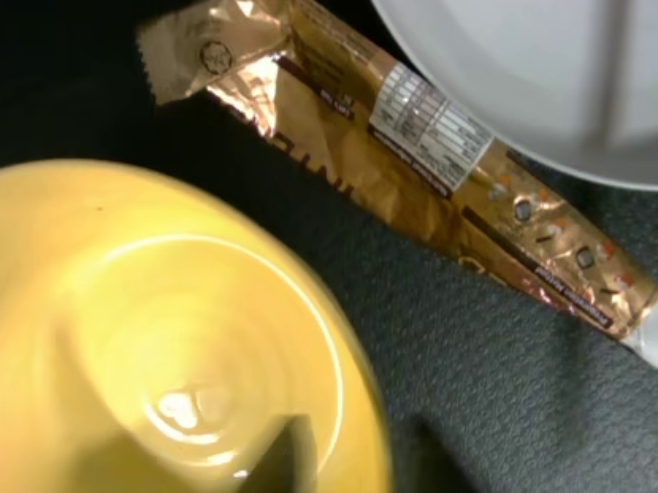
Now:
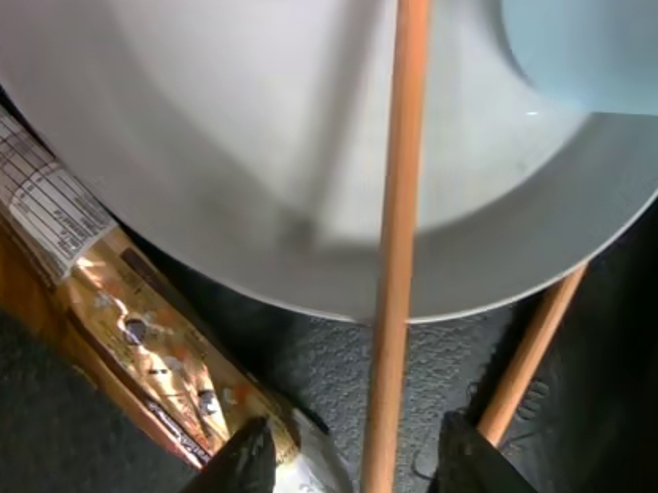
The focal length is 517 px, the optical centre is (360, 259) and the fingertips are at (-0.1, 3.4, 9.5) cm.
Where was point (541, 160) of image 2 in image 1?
out of view
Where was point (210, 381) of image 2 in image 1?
[584, 240]
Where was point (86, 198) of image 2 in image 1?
[474, 118]
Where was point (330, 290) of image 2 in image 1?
[641, 166]
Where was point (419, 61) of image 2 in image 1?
out of view
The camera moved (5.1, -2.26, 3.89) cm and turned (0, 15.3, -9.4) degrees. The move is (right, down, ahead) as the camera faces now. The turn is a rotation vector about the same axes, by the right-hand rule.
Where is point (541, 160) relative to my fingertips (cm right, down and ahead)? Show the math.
In image 1: out of view, so can't triangulate
Estimated depth ≈ 14.9 cm
Right of the camera = (x − centre x) × depth / focal length = (541 − 360) × 14.9 / 517 = 5.2 cm
Down from the camera = (y − centre y) × depth / focal length = (160 − 259) × 14.9 / 517 = -2.9 cm
From the fingertips = (right, down, depth) − fingertips = (5.2, -2.9, 14.9) − (-0.1, 3.4, 9.5) = (5.3, -6.3, 5.4) cm
Between the fingers? no
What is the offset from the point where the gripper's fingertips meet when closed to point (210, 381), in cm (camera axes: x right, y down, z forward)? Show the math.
In image 1: (584, 240)
Lens distortion: small
Without the rotation = (584, 240) rotated by (0, -15.3, 9.4) degrees = (434, 265)
Parallax in x = 434 − 210 = 224 px
Pixels from centre = 434 − 360 = 74 px
Depth = (focal length × move right − pixels from centre × move ahead) / parallax = (517 × 5.1 − 74 × 3.89) / 224 = (2636.7 − 287.86) / 224 = 2348.84 / 224 = 10.5 cm
Right of the camera = (x − centre x) × depth / focal length = (210 − 360) × 10.5 / 517 = -3.0 cm
Down from the camera = (y − centre y) × depth / focal length = (381 − 259) × 10.5 / 517 = 2.5 cm
From the fingertips = (right, down, depth) − fingertips = (-3.0, 2.5, 10.5) − (-0.1, 3.4, 9.5) = (-2.9, -0.9, 1.0) cm
Between the fingers? maybe
